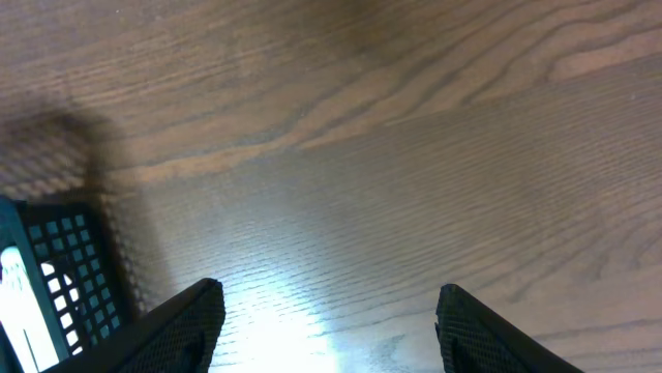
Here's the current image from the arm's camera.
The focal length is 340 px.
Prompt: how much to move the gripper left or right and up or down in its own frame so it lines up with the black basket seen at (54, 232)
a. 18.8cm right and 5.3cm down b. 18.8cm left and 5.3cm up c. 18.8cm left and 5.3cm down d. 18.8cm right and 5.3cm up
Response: c. 18.8cm left and 5.3cm down

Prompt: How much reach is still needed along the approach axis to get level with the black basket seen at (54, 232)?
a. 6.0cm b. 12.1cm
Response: b. 12.1cm

